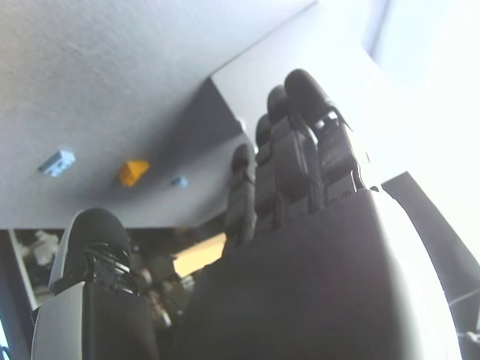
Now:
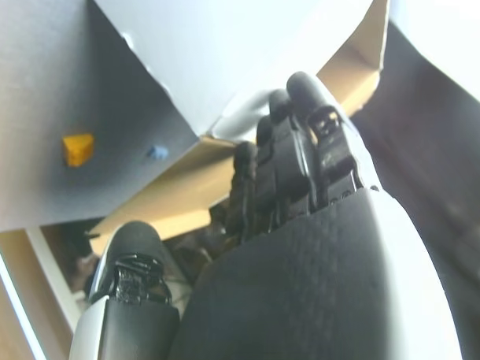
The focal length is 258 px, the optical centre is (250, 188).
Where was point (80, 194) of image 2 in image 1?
[106, 206]
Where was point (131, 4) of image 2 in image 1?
[249, 102]
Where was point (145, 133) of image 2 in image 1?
[181, 166]
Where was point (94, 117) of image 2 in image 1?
[157, 150]
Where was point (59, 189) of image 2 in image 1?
[95, 200]
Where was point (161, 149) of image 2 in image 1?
[184, 179]
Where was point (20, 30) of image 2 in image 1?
[156, 90]
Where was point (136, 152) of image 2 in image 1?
[166, 179]
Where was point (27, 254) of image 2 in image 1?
[5, 252]
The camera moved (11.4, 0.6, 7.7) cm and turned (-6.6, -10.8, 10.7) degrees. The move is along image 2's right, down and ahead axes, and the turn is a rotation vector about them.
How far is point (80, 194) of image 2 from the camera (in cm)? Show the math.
Same point in image 1: (106, 206)
Lens distortion: small
Corrected for the turn = (106, 206) rotated by (6.6, 10.8, -10.7) degrees = (167, 196)
Parallax in x = 167 - 80 = 87 px
Pixels from centre = 167 - 250 = -83 px
Depth = (focal length * move right - pixels from centre * move ahead) / parallax = (258 * 11.4 - (-83) * 7.7) / 87 = (2941.2 - (-639.1)) / 87 = 3580.3 / 87 = 41.2 cm
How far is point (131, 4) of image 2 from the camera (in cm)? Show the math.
Same point in image 1: (249, 102)
Lens distortion: small
Corrected for the turn = (249, 102) rotated by (6.6, 10.8, -10.7) degrees = (279, 64)
Parallax in x = 279 - 131 = 148 px
Pixels from centre = 279 - 250 = 29 px
Depth = (focal length * move right - pixels from centre * move ahead) / parallax = (258 * 11.4 - 29 * 7.7) / 148 = (2941.2 - 223.3) / 148 = 2717.9 / 148 = 18.4 cm
